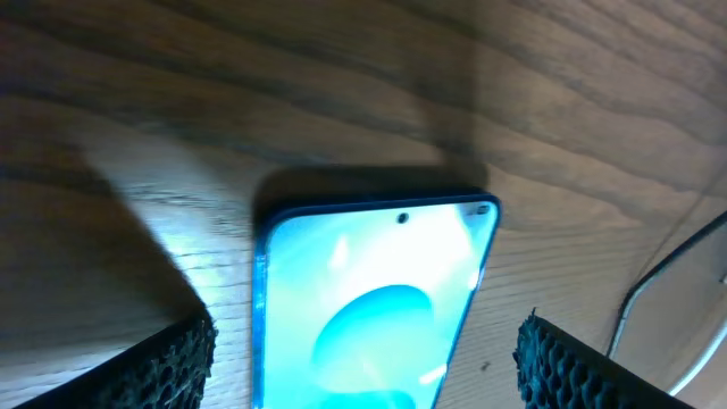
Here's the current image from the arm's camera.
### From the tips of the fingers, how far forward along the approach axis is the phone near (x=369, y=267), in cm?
Roughly 1.4cm.

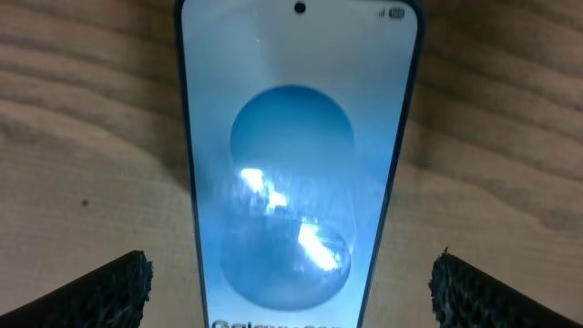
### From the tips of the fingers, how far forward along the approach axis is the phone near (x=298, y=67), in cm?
Roughly 2.8cm.

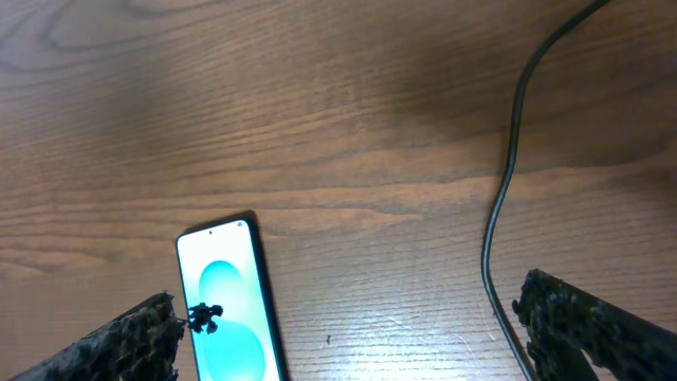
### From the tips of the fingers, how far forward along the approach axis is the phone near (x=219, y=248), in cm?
Roughly 15.4cm.

